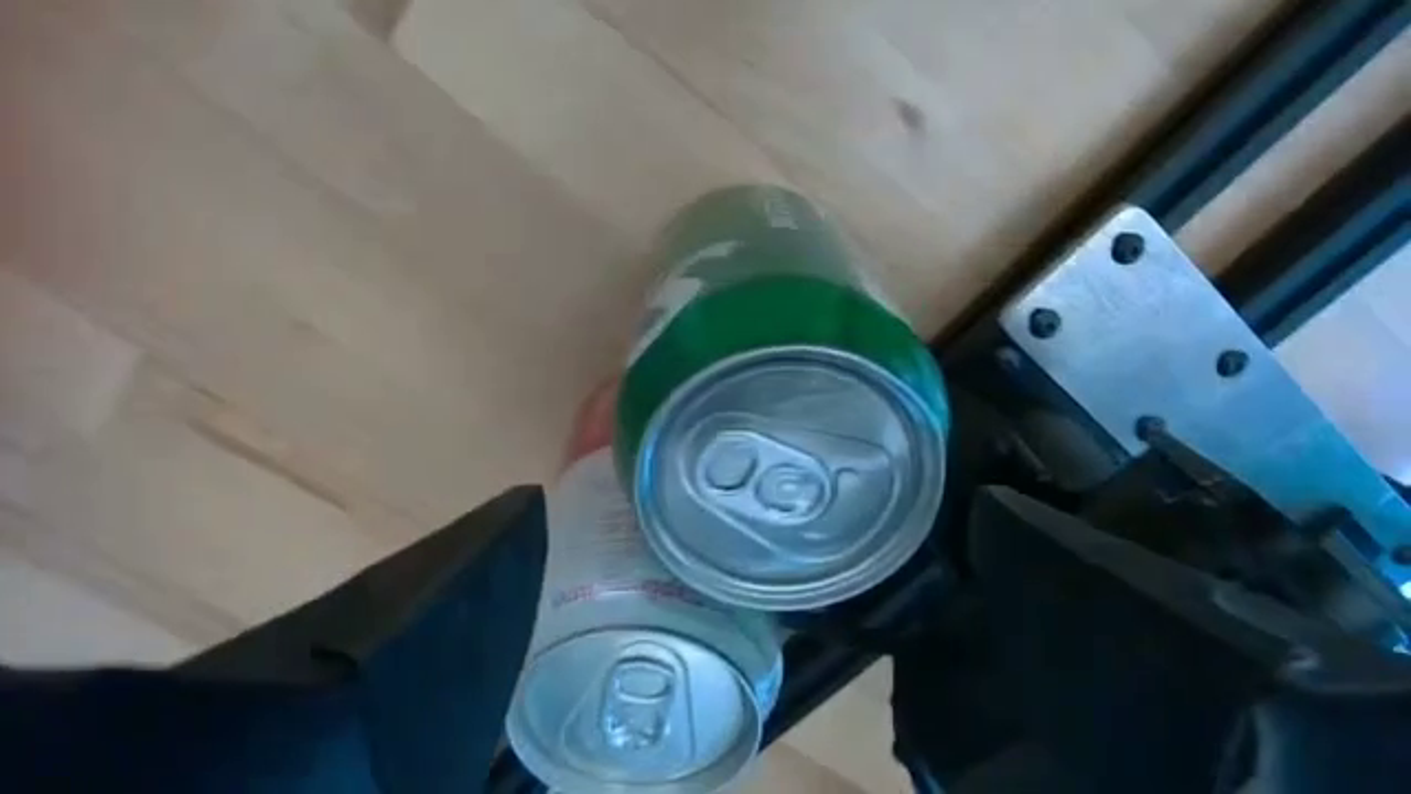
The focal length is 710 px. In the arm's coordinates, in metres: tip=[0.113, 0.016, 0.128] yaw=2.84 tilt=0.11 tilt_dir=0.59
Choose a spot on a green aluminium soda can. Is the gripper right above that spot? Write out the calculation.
Green aluminium soda can: at (781, 400)
Where the gripper would land: (770, 464)
Gap right in the image ≈ 0.000 m
Gap up in the image ≈ 0.013 m
Image right, in the arm's axes = (cos(yaw), sin(yaw)) = (cos(2.84), sin(2.84)) = (-0.955, 0.297)
Image up, in the arm's axes = (-sin(yaw), cos(yaw)) = (-0.297, -0.955)
Move = gap right * image right + gap up * image up = 0.000 * (-0.955, 0.297) + 0.013 * (-0.297, -0.955) = (-0.004, -0.012) m
New position = tip + move = (0.113, 0.016) + (-0.004, -0.012) = (0.109, 0.004) m
Length of the move = sqrt((-0.004)^2 + (-0.012)^2) = 0.013 m
Lined up (within 0.02 m)? 0.013 < 0.02, so yes
